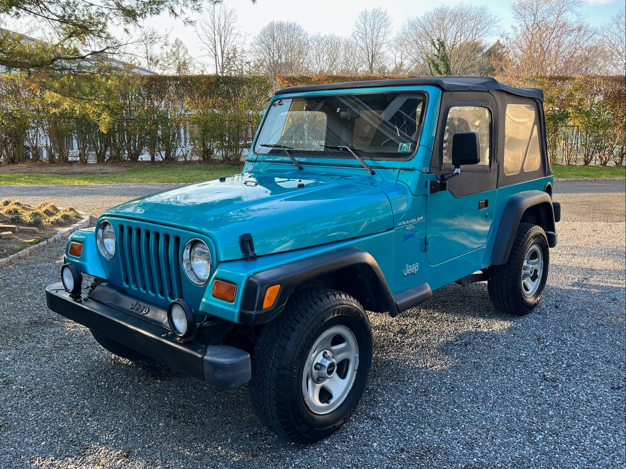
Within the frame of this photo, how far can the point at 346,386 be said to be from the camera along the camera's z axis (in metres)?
2.91

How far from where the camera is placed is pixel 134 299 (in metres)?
2.88

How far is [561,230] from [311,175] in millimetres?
6426

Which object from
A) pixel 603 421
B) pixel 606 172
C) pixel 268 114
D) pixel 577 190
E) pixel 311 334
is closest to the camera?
pixel 311 334

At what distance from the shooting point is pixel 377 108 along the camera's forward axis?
3609mm

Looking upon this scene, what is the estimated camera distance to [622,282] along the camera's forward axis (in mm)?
5695

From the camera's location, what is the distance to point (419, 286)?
3.43m

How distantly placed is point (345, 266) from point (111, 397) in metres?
1.81

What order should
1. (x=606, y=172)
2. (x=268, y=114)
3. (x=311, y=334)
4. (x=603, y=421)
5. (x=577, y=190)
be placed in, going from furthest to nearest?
(x=606, y=172)
(x=577, y=190)
(x=268, y=114)
(x=603, y=421)
(x=311, y=334)

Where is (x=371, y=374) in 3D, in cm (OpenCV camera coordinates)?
(42, 101, 354)

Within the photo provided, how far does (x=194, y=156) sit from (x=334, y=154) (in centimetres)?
1469

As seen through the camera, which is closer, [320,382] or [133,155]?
[320,382]

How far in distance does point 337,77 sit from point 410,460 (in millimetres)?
16276

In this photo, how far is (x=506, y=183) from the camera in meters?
4.23

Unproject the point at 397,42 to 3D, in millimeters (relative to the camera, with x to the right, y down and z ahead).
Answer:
(5836, -13270, 33906)

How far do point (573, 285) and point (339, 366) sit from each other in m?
3.87

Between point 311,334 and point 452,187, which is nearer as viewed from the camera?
point 311,334

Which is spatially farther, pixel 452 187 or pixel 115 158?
pixel 115 158

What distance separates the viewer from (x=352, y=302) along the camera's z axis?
9.15 ft

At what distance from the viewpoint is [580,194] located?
40.0ft

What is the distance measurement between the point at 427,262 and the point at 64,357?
2.81m

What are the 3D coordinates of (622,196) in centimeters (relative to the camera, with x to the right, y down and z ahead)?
(761, -94, 1206)

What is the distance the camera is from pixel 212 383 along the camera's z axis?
231 centimetres
